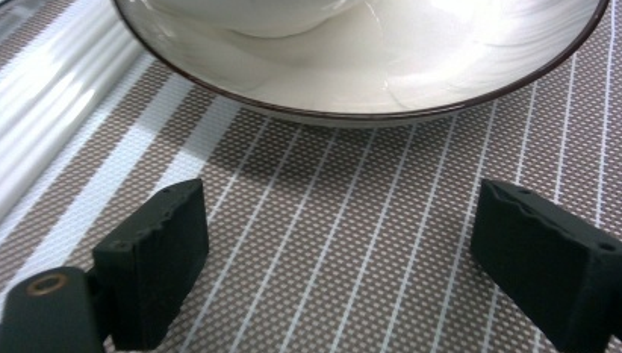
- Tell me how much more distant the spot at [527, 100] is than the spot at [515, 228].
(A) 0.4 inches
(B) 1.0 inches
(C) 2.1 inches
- (C) 2.1 inches
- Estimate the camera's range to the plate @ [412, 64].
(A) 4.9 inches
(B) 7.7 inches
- (A) 4.9 inches
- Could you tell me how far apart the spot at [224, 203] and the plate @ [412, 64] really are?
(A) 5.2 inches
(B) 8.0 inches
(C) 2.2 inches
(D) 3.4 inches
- (D) 3.4 inches
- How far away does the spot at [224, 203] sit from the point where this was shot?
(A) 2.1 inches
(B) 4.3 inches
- (B) 4.3 inches
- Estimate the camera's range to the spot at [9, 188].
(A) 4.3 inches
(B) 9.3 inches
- (A) 4.3 inches
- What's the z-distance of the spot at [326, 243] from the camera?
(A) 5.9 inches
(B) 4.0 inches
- (B) 4.0 inches
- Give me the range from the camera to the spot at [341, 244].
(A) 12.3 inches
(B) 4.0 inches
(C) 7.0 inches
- (B) 4.0 inches
